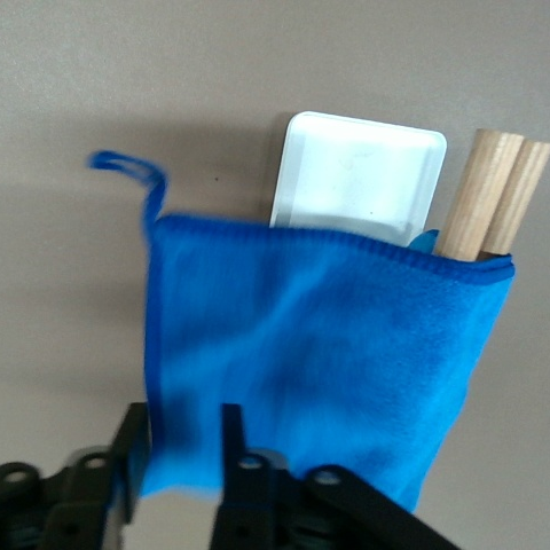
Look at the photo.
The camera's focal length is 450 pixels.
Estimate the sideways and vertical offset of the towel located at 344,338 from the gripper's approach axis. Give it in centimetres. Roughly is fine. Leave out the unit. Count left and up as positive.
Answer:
[-7, 3]
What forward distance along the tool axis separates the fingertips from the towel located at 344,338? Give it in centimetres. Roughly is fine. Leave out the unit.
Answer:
3
